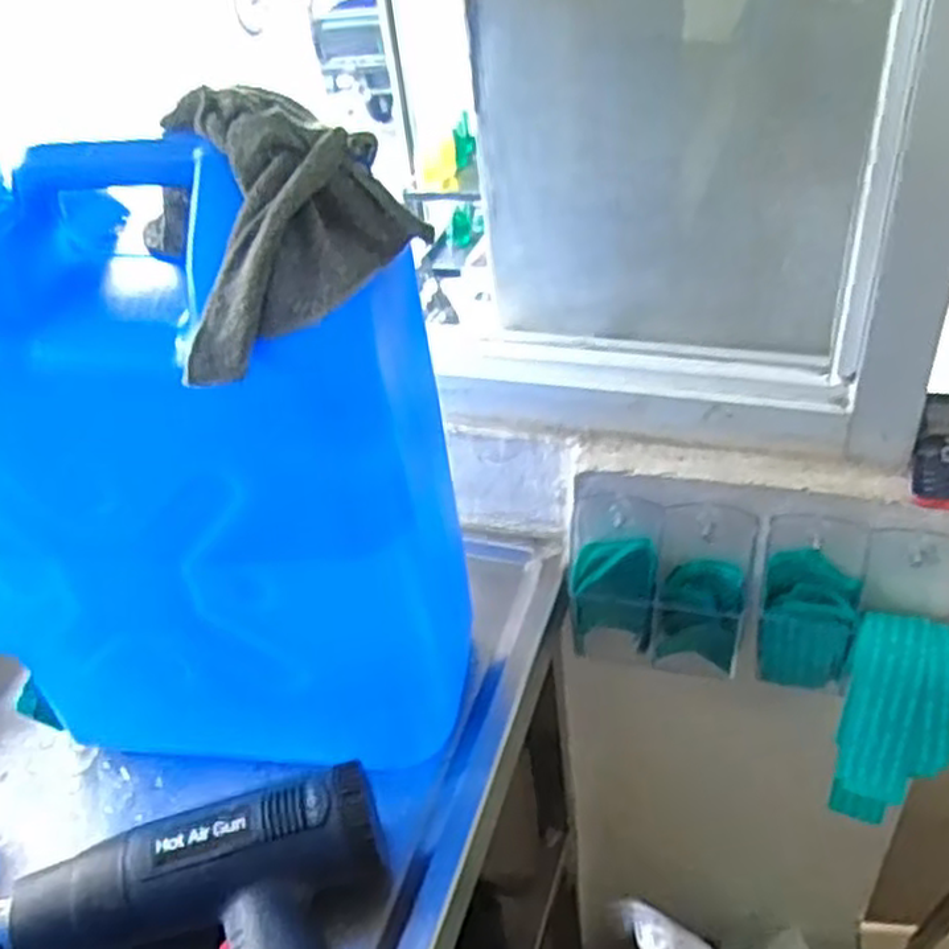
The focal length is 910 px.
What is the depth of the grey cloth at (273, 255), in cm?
44.0
